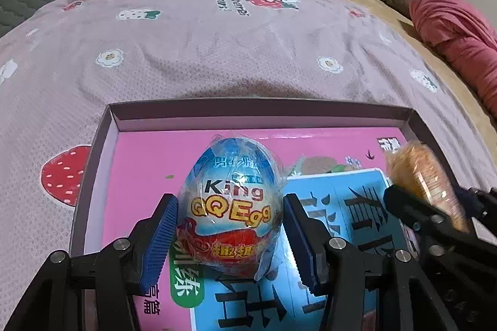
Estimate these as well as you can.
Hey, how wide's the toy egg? 5.0 centimeters
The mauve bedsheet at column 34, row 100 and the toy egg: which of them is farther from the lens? the mauve bedsheet
